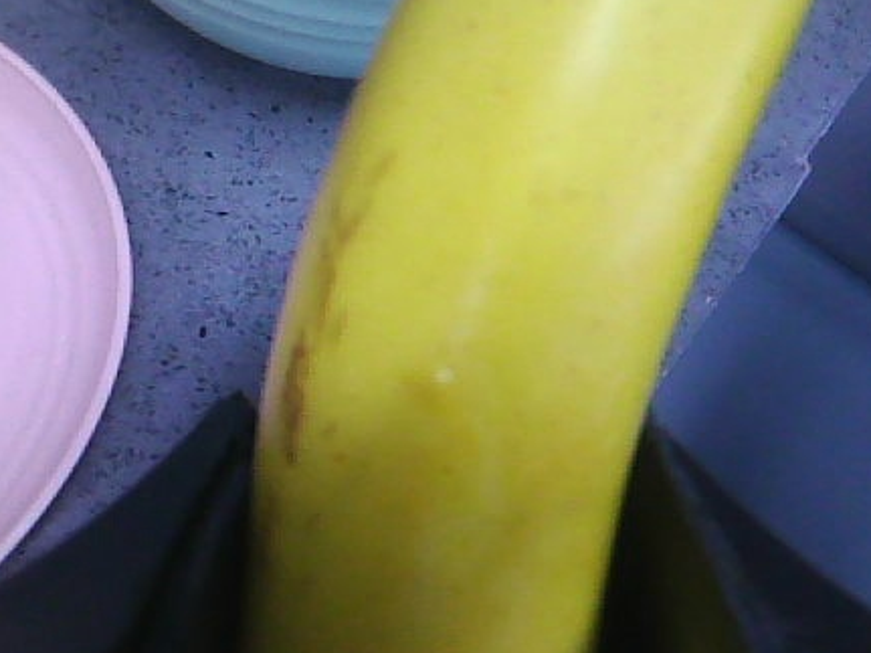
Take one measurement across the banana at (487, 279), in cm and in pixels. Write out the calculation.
Actual size ~ 3.6 cm
Edges: (310, 221), (667, 338)
Size in the image = sqrt((667 - 310)**2 + (338 - 221)**2) = 376 px
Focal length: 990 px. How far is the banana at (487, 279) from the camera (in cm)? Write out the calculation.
Distance from the camera = focal length * actual size / size in the image = 990 * 3.6 / 376 = 9.5 cm
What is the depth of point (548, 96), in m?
0.087
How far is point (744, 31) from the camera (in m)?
0.092
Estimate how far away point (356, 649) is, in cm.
9.1
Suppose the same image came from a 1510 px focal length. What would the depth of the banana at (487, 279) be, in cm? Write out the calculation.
Distance from the camera = focal length * actual size / size in the image = 1510 * 3.6 / 376 = 14.5 cm
